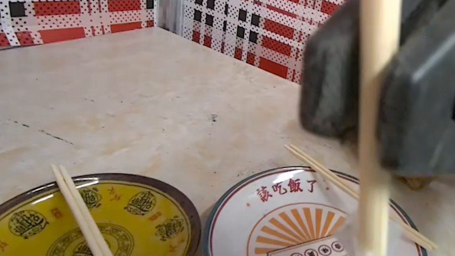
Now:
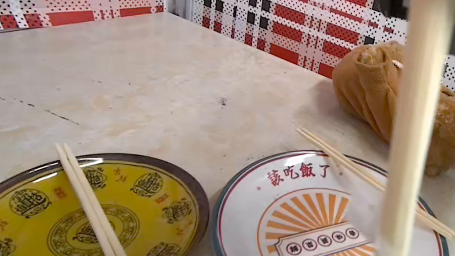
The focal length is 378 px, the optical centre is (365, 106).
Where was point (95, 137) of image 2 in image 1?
[89, 157]
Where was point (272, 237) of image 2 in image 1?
[261, 252]
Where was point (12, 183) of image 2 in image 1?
[10, 205]
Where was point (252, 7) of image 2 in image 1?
[241, 22]
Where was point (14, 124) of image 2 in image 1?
[9, 145]
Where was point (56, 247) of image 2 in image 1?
out of view
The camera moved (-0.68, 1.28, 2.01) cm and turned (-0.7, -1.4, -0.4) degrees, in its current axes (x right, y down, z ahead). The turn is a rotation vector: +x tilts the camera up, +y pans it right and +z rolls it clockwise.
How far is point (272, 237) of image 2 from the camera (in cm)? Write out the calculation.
Same point in image 1: (261, 252)
Lens distortion: small, but non-square pixels can throw off triangulation
Depth: about 31.2 cm
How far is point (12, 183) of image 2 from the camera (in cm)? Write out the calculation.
Same point in image 1: (10, 205)
Lens distortion: small, but non-square pixels can throw off triangulation
Depth: about 27.9 cm
